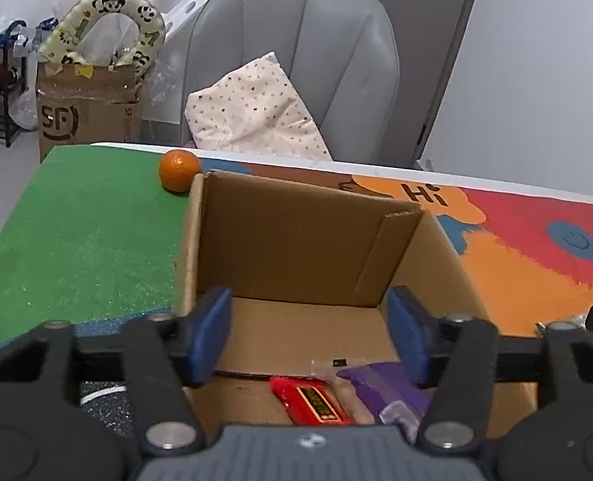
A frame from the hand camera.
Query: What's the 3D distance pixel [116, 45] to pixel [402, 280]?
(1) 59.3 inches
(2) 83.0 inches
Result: (1) 59.3 inches
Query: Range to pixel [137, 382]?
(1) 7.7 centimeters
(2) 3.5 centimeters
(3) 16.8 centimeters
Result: (1) 7.7 centimeters
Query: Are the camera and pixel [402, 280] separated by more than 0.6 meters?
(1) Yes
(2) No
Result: (2) No
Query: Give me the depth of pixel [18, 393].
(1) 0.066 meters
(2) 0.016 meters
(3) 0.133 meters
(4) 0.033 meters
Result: (1) 0.066 meters
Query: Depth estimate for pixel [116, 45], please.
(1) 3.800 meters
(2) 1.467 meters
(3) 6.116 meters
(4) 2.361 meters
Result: (2) 1.467 meters
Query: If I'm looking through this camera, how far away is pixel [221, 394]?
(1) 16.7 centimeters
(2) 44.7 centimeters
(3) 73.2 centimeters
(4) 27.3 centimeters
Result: (4) 27.3 centimeters
